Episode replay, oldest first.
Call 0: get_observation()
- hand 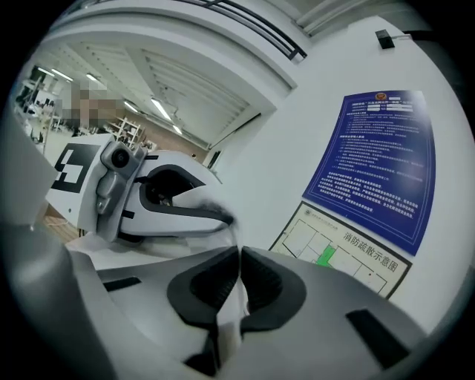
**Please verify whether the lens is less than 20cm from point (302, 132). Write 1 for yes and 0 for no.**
0

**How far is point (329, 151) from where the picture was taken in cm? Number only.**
28.3

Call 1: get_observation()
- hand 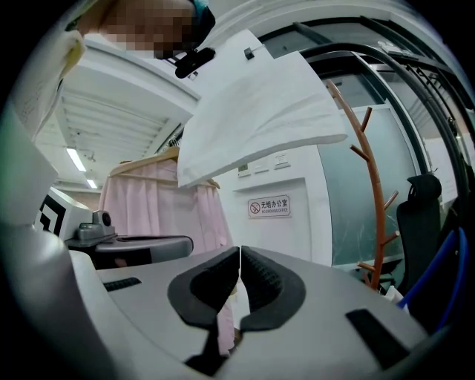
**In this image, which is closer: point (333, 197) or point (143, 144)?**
point (333, 197)

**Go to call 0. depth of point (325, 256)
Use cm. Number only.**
19.2

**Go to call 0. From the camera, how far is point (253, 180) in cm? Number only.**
61.7

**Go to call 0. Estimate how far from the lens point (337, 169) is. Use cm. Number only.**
24.6

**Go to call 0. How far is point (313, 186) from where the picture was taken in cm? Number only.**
29.5

